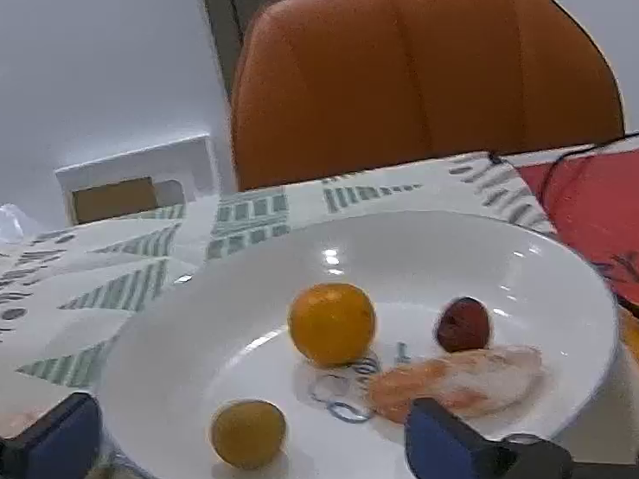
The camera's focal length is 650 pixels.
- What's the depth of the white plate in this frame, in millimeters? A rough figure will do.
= 303
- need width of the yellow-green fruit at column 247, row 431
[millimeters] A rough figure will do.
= 28
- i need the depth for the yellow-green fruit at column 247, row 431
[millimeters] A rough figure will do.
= 229
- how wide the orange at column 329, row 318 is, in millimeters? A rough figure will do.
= 37
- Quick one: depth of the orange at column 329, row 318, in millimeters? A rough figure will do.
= 271
